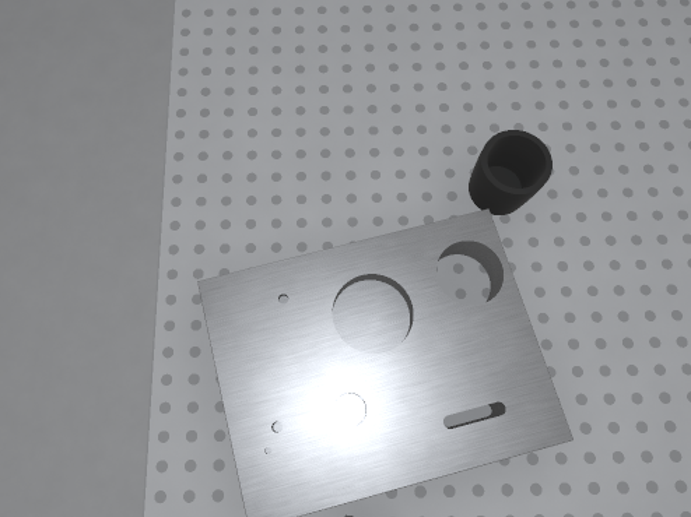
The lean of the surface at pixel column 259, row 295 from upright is 90 degrees.
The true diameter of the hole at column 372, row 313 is 5.5 cm.
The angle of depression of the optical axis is 73 degrees.
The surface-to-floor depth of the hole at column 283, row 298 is 0.6 cm.
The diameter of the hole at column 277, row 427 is 0.7 cm.
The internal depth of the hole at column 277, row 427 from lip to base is 1.3 cm.
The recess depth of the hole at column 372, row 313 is 1.6 cm.
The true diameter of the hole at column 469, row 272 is 4.6 cm.
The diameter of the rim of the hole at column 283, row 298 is 0.7 cm.
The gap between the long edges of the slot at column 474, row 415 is 0.9 cm.
